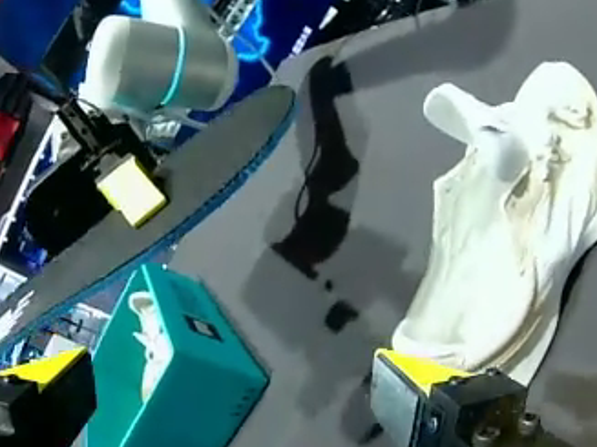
Judge whether the spot at pixel (42, 15) lies more than 50 in away from the camera. Yes or no?
Answer:
Yes.
What depth would a depth sensor at the camera report for the spot at pixel (192, 300) (inches)? Answer in a sentence.
Answer:
The scene depth at the spot at pixel (192, 300) is 25.1 in.
Work out how far the spot at pixel (73, 26) is from the camera's viewpoint. Answer in inches. Answer in a sentence.
Answer:
The spot at pixel (73, 26) is at a depth of 80.1 in.
Relative to the camera, is the spot at pixel (360, 232) farther off than the spot at pixel (417, 269)? Yes or no?
Answer:
Yes.
Compute the depth of the spot at pixel (532, 228) in camera coordinates. Answer in inches. Answer in a sentence.
Answer:
Measured from the camera, the spot at pixel (532, 228) is 8.0 in away.
I'd like the distance from the camera to the spot at pixel (508, 358). Answer in inches. Answer in a sentence.
Answer:
The distance from the camera to the spot at pixel (508, 358) is 8.5 in.
